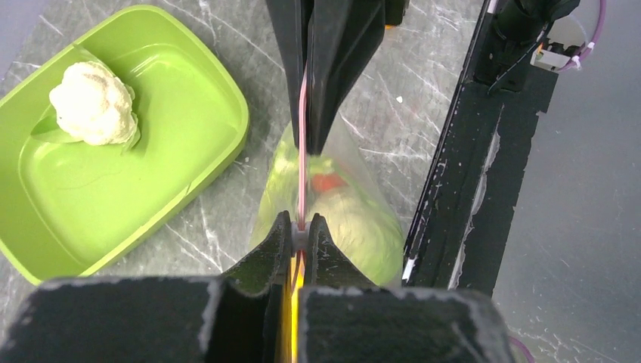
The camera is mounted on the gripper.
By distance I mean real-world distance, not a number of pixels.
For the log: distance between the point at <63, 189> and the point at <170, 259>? A string stretched from the point at <63, 189> to the point at <170, 259> would measure 0.206 m.
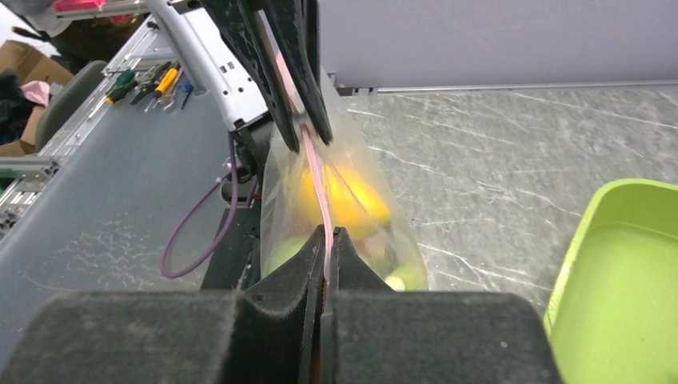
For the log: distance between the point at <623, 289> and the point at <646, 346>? A string stretched from the point at <623, 289> to the point at <646, 346> would measure 0.062 m.
